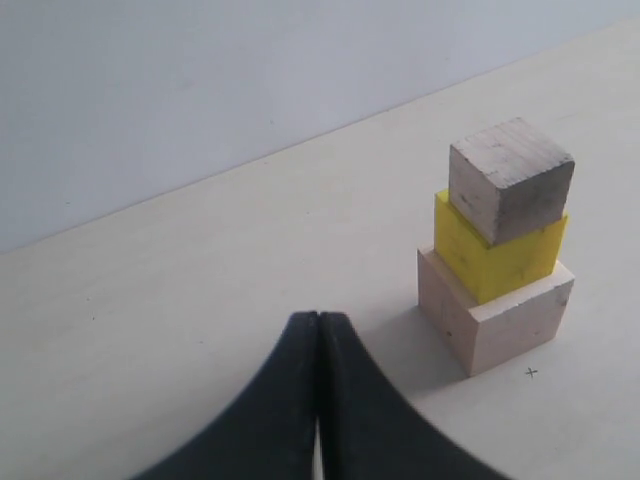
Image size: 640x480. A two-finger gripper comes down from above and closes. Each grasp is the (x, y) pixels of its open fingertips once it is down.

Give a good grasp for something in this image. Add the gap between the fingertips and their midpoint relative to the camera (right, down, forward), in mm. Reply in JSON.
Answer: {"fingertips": [[434, 174], [586, 192]], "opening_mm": 90, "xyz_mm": [119, -22, 314]}

